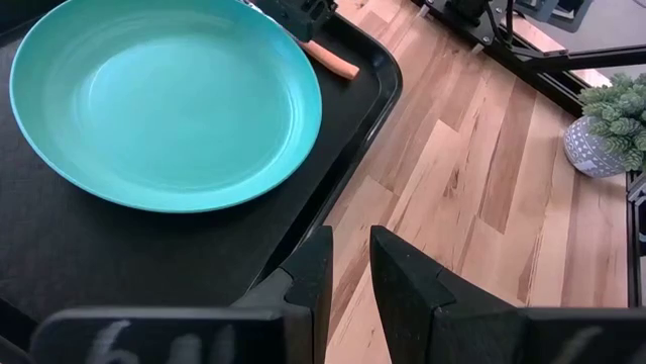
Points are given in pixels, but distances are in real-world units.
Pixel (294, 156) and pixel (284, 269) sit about 0.24 m from each other.
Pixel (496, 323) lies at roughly 0.04 m from the camera.
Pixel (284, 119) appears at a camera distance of 0.34 m.
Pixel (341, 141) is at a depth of 0.37 m.
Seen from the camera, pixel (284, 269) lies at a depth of 0.07 m.
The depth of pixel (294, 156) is 0.31 m.
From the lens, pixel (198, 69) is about 0.34 m away.
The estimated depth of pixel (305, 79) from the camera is 0.35 m.
